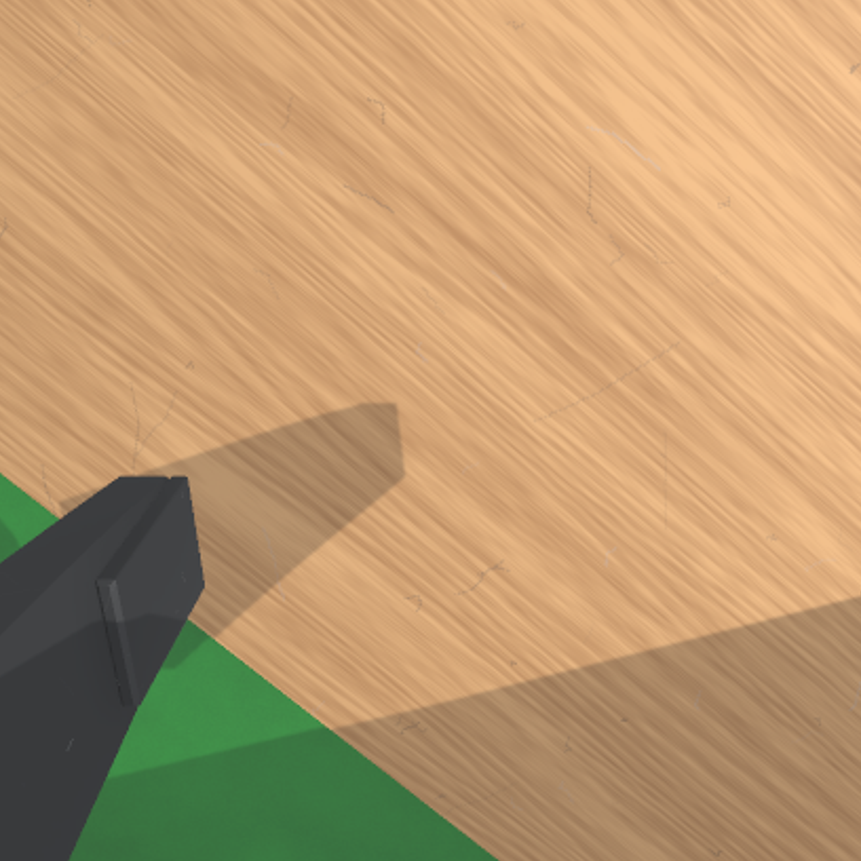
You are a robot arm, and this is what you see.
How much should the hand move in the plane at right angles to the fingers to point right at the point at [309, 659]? left by 60 mm, down by 107 mm
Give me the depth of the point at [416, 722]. roughly 269 mm
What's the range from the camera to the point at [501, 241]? roughly 226 mm
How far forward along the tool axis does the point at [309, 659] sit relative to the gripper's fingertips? roughly 115 mm
